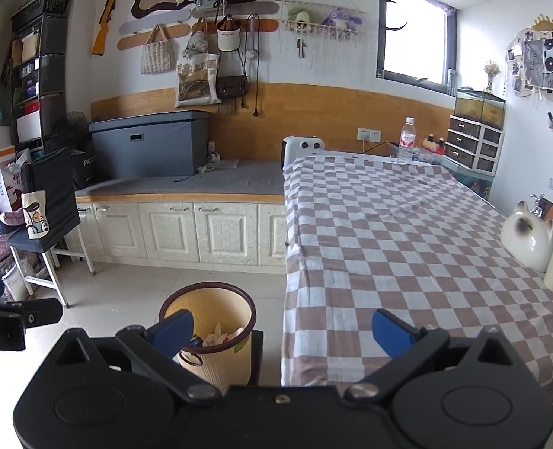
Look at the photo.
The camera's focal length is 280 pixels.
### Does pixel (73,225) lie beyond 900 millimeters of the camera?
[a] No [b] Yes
[b]

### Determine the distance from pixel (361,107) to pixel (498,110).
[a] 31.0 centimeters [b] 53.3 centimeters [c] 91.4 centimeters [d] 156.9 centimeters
[c]

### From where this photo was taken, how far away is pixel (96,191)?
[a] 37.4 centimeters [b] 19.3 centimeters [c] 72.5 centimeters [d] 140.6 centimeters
[d]

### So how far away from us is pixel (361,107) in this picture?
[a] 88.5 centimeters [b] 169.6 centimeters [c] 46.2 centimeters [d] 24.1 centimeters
[b]

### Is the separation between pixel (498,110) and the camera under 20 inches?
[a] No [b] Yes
[a]

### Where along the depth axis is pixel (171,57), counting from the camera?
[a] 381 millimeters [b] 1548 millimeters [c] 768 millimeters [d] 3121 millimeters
[b]

